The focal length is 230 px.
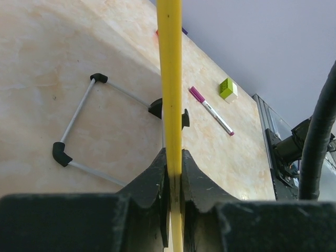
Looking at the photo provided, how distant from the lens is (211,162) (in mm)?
400

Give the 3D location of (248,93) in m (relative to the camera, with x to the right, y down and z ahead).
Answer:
(0.311, -0.125, 0.871)

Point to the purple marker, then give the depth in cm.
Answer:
(210,110), 50.9 cm

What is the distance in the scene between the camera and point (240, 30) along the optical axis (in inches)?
29.21

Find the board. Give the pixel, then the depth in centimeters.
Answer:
[169, 63], 7.0 centimeters

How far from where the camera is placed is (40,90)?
0.849 feet

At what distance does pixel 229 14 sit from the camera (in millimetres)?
722

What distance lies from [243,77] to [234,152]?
0.453m

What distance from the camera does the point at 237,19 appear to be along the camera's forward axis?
0.727m

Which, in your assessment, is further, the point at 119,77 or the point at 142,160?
the point at 119,77

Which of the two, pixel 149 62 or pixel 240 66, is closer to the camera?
pixel 149 62

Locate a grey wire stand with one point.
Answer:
[73,120]

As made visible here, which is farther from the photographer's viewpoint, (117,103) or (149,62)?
(149,62)

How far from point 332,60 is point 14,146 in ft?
2.995

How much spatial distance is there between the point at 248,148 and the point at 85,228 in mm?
543

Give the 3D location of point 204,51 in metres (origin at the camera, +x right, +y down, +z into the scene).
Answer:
(0.129, -0.265, 0.805)

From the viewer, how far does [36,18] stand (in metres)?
0.324

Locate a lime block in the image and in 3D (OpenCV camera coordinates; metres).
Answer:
(227,89), at (0.162, -0.098, 0.605)

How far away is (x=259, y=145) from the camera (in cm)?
58.6

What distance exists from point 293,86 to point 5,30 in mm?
859

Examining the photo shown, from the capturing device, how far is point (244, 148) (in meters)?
0.520
